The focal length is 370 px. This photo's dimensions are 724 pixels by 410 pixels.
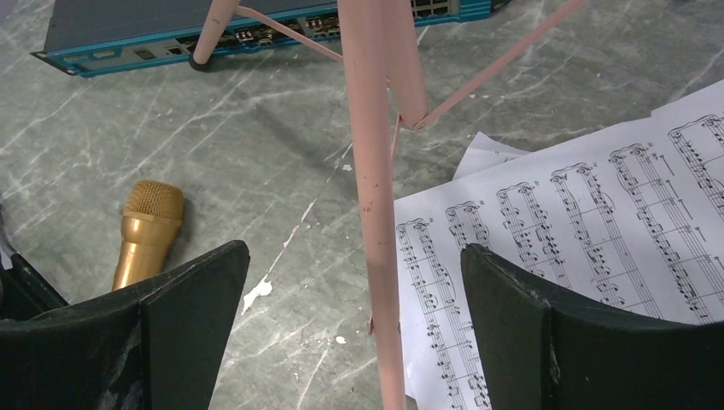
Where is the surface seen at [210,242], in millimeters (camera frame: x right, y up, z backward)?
(-145, -35, -337)

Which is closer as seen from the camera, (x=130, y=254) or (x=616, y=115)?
(x=616, y=115)

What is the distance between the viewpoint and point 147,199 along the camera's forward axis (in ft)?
1.017

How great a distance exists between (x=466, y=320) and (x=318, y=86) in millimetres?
241

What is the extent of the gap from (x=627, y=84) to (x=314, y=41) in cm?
26.8

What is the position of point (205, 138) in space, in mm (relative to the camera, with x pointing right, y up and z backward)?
(-161, 63, -363)

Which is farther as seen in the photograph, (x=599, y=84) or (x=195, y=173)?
(x=195, y=173)

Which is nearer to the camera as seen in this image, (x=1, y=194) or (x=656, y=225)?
(x=656, y=225)

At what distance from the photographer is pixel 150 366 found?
0.275 feet

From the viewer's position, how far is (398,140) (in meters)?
0.317

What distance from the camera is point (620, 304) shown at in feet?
0.832

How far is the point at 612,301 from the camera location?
0.255 m

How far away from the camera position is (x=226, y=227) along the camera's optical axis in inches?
13.27

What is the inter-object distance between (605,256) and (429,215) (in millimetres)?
128

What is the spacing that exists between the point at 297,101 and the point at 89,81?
26.2 centimetres

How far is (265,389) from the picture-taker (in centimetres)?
29.8

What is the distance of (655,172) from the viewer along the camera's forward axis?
265 mm

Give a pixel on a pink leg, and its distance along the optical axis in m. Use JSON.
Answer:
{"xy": [376, 248], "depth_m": 0.149}
